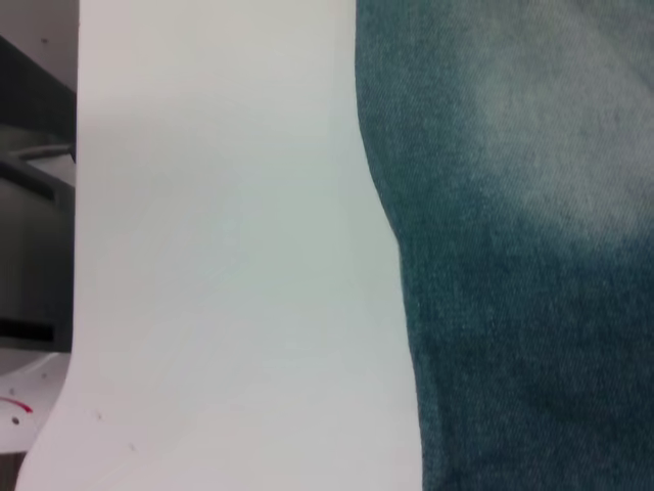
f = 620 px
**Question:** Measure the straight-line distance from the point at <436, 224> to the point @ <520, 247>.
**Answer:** 1.1 inches

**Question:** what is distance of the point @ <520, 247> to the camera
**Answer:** 8.1 inches

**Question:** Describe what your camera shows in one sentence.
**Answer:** A piece of blue-green denim with a faded patch lies on the right over a smooth white surface, with dark and grey objects in the background at the left edge.

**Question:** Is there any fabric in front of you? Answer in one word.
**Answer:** Yes

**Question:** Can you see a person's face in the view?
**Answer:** No, no face is visible.

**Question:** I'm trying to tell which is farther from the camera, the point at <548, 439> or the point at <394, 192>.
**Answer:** The point at <394, 192>

